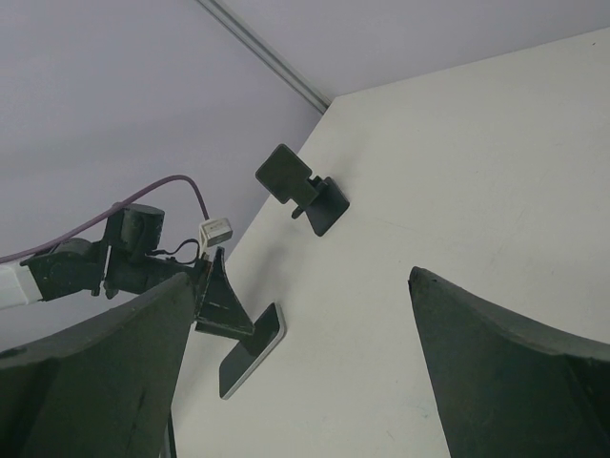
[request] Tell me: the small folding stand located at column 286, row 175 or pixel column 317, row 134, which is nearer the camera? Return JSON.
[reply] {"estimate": "small folding stand located at column 286, row 175"}
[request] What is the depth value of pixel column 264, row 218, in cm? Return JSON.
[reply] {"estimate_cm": 79.9}
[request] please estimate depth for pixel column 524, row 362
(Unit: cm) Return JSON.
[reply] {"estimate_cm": 7.2}
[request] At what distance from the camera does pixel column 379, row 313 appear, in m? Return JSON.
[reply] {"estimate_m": 0.389}
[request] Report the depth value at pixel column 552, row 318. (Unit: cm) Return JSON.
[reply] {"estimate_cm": 25.8}
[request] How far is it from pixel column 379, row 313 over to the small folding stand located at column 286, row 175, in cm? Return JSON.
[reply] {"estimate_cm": 26.0}
